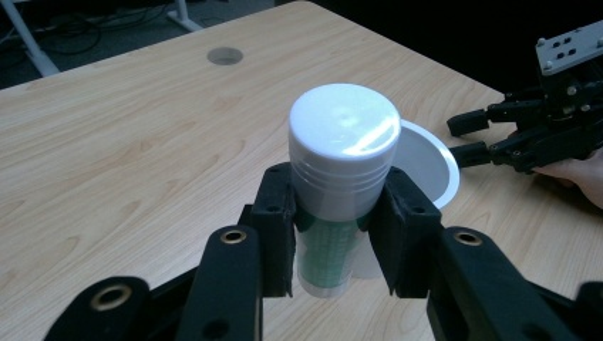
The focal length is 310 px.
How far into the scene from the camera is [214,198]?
0.279 m

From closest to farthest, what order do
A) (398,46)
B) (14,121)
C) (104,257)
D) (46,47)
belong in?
(104,257) → (14,121) → (398,46) → (46,47)

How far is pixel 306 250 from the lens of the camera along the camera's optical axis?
0.105 m

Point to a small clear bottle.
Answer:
(340, 176)

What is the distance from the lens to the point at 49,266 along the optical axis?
0.225m

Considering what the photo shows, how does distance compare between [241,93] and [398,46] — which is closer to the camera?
[241,93]

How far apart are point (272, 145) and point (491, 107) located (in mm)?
246

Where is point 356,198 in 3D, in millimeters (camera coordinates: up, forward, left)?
(-7, 80, -14)

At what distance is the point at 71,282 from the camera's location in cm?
22.0

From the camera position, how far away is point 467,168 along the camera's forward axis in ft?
1.100

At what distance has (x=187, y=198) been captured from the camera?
0.276 metres

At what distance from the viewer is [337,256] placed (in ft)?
0.331

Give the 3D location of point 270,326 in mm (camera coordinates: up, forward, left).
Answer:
(-108, 214, 21)

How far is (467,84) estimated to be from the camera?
0.449m

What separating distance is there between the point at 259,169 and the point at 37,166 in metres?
0.203

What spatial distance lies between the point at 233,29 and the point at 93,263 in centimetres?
39.8

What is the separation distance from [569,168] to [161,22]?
2.045m

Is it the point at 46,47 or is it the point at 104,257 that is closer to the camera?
the point at 104,257
